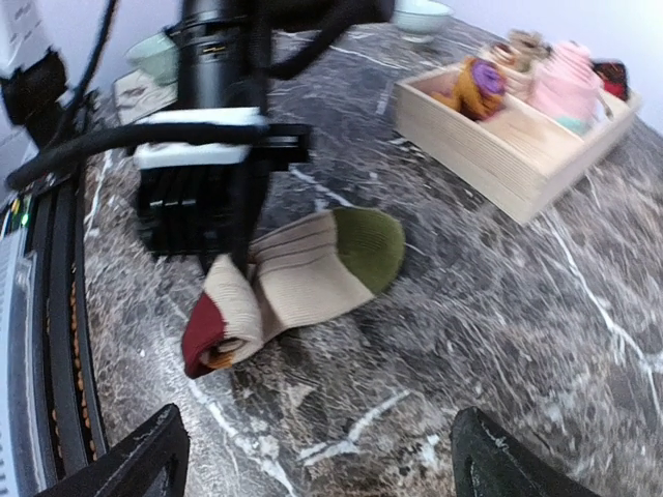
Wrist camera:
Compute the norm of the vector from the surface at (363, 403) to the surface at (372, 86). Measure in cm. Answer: Roughly 35.7 centimeters.
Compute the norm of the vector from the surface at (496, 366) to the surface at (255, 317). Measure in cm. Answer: Roughly 14.2 centimeters.
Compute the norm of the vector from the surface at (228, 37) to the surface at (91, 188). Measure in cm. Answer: Roughly 26.6 centimeters.
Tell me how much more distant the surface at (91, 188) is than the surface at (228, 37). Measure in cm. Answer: Roughly 16.9 centimeters.
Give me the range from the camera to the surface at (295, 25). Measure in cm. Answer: Roughly 15.3 centimeters.
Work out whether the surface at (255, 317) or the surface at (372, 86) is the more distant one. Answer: The surface at (372, 86).
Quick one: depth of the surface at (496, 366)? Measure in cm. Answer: Roughly 18.5 centimeters.
